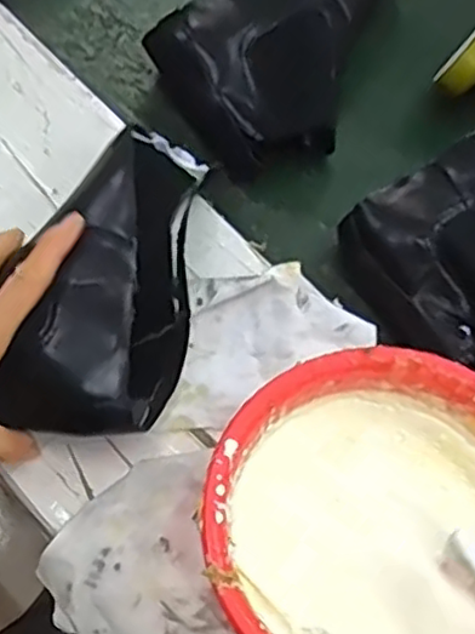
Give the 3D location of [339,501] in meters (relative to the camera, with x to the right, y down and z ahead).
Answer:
(0.058, 0.106, 0.420)

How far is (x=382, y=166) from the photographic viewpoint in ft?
2.10

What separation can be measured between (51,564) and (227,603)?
123 millimetres

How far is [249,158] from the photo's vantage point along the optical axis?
563 mm

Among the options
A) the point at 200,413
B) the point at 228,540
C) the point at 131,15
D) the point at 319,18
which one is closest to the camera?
the point at 228,540

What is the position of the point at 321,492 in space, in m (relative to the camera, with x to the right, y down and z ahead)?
(0.048, 0.102, 0.421)

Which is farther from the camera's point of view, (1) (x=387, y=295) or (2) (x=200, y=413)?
(1) (x=387, y=295)

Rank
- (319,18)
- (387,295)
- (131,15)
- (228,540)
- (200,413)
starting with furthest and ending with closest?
(131,15), (319,18), (387,295), (200,413), (228,540)

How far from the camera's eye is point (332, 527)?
413 millimetres

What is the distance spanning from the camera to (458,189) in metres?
0.55

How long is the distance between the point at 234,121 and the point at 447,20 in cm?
26.8

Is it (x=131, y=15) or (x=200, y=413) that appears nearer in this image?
(x=200, y=413)

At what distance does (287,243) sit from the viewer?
588mm

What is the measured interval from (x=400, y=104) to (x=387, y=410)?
32.9 cm

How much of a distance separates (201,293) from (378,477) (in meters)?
0.17

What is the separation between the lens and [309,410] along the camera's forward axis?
43.8cm

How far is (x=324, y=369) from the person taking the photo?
421mm

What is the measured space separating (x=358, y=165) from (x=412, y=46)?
0.15 meters

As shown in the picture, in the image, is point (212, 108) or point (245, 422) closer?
point (245, 422)

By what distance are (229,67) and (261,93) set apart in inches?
1.36

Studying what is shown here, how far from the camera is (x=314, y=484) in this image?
0.42 m

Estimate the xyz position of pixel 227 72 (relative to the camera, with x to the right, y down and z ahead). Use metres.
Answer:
(-0.011, -0.180, 0.599)

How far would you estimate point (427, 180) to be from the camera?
1.820 feet
